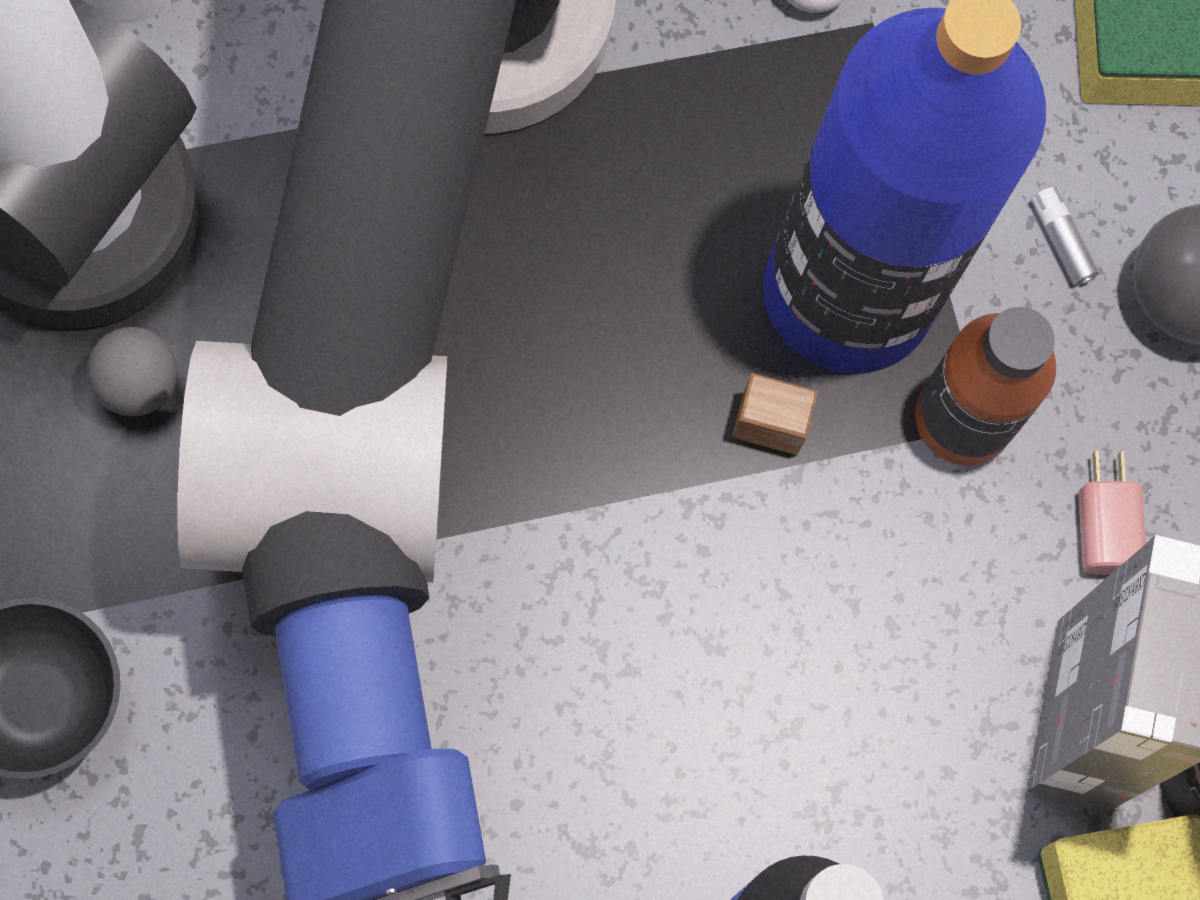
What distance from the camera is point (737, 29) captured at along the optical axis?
1334 mm

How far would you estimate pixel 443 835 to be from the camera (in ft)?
3.512

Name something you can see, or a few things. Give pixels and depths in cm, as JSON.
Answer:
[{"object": "battery", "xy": [1065, 236], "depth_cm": 130.0}, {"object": "bottle", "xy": [903, 182], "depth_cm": 106.0}]

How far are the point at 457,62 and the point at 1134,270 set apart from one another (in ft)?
1.263

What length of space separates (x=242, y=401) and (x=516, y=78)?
0.848ft

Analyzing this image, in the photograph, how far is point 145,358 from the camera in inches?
47.99

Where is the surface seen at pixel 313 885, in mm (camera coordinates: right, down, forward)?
(-123, 187, 1111)

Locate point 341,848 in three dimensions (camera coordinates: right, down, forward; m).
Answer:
(-0.110, 0.170, 1.101)

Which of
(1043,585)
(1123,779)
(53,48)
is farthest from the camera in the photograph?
(1043,585)

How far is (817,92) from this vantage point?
132.7cm

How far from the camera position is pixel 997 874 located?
1223 millimetres

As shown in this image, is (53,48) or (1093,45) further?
(1093,45)

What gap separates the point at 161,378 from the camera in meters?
1.224

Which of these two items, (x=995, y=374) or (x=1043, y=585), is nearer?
(x=995, y=374)

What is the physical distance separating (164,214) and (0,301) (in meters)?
0.090

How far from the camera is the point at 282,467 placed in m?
1.109

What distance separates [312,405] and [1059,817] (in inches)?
16.22

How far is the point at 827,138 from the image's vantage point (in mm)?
1100
